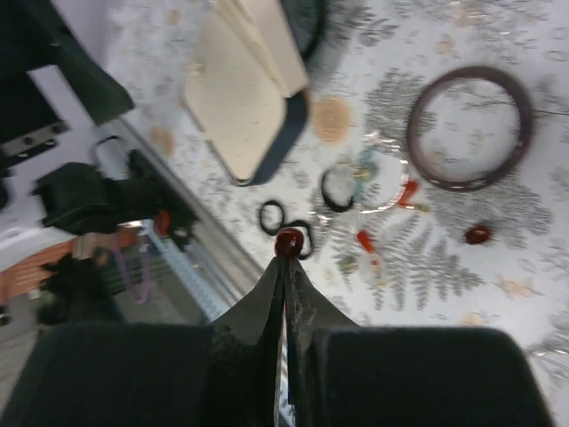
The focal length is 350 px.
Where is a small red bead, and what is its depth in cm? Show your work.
Position in the image: (288, 241)
Opposite edges: (276, 243), (302, 243)
Size in the image = 302 − 276 = 26 px
True size ≈ 1.1 cm
Depth = focal length × true size ÷ size in the image = 350 × 1.1 ÷ 26 = 14.8 cm
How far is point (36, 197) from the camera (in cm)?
41.1
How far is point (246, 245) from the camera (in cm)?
40.6
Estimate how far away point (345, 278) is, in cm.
31.2
